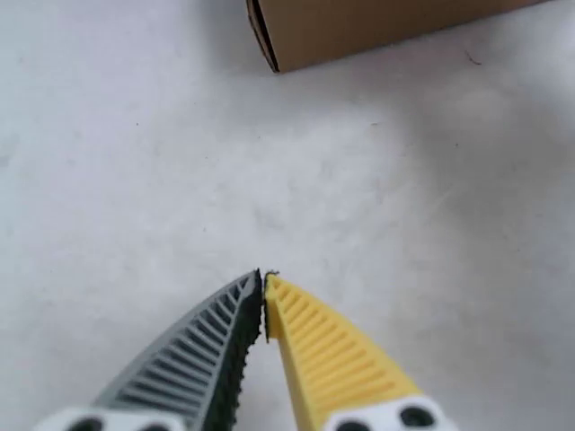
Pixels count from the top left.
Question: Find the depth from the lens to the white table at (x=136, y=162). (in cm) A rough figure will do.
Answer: It's 20cm away.

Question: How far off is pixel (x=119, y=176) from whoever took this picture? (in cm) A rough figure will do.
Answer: About 20cm from the camera.

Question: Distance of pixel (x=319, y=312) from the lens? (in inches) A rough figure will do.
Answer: Close to 5in.

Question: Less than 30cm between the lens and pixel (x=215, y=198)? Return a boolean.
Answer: True

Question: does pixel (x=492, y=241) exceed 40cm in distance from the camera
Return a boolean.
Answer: False

